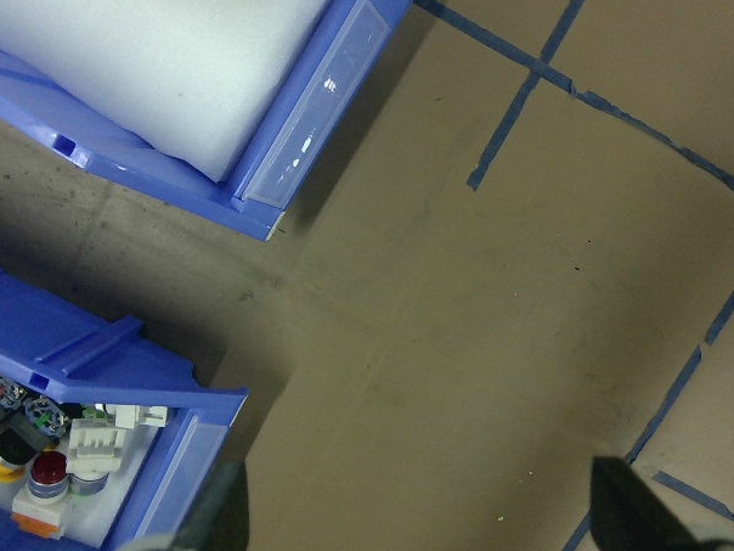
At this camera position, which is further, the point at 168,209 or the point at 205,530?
the point at 168,209

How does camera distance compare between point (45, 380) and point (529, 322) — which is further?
point (529, 322)

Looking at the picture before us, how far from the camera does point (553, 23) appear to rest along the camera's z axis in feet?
1.398

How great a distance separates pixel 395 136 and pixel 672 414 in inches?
13.15

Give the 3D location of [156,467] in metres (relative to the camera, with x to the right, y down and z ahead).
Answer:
(-0.160, 0.146, 0.432)

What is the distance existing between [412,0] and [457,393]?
30.8 centimetres

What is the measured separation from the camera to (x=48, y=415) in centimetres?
42.1

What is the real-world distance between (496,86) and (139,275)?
32.3cm

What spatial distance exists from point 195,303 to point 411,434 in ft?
0.700

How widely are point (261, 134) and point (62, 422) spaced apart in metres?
0.260

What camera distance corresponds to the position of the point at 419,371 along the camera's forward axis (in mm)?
474

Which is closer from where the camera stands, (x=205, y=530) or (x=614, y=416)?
(x=205, y=530)

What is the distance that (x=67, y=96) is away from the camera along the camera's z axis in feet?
1.304

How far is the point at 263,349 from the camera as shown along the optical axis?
472 mm

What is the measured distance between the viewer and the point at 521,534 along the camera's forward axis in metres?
0.500

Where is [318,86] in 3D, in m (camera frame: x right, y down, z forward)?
(-0.032, -0.126, 0.374)

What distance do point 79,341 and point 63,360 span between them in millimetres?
30

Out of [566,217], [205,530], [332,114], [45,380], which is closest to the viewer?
[205,530]

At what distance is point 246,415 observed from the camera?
48.2cm

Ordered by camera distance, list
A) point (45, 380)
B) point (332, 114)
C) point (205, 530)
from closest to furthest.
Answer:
1. point (205, 530)
2. point (45, 380)
3. point (332, 114)

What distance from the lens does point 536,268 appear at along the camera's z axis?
459mm

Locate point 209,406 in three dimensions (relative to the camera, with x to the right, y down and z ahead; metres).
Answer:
(-0.114, 0.095, 0.410)

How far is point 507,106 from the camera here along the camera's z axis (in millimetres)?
437
